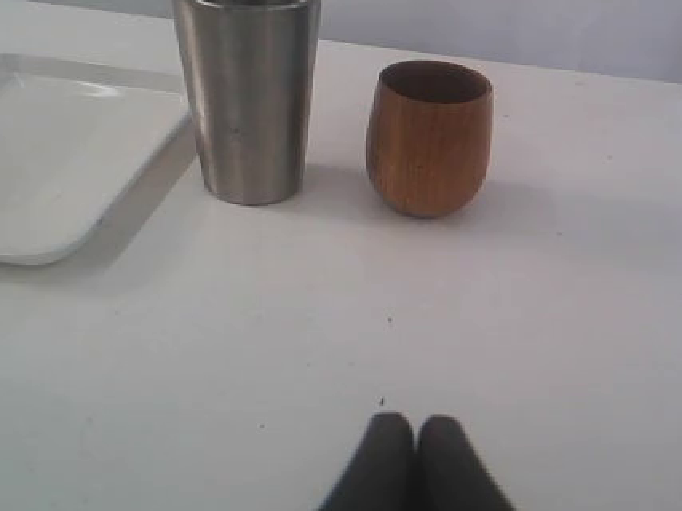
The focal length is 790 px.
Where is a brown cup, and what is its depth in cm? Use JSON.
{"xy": [428, 134], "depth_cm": 44.6}
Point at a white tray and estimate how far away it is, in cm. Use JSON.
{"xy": [19, 147], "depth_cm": 52.3}
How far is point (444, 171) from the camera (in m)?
0.460
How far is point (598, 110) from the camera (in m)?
0.660
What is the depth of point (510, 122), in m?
0.627
